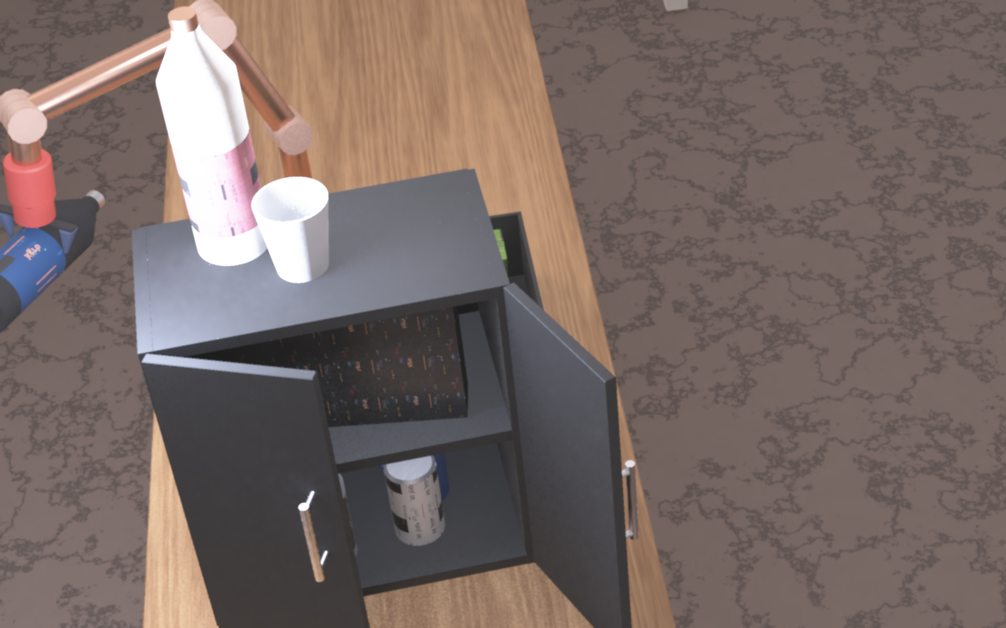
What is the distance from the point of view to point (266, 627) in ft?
7.421

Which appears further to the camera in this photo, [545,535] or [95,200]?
[95,200]

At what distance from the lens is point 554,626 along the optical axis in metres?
2.256

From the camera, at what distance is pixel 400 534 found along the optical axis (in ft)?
7.710

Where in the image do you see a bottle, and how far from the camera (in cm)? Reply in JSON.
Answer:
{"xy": [43, 255], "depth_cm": 263.3}

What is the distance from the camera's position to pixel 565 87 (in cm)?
435.8

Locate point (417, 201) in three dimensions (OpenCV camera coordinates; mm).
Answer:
(-102, -135, 2173)

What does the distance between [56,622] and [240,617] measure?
42.09 inches

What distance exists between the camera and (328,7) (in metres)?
3.442

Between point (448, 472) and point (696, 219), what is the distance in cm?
160.7

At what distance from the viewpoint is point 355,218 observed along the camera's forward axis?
84.94 inches

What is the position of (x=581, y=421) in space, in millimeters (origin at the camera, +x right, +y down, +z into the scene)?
(87, 119, 2003)

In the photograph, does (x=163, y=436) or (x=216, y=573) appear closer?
(x=163, y=436)

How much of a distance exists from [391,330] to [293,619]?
1.309ft

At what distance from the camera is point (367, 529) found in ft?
7.829

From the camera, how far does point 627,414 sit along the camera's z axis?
3.486 m

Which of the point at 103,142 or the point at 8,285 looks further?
the point at 103,142

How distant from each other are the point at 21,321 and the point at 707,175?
1.523 meters
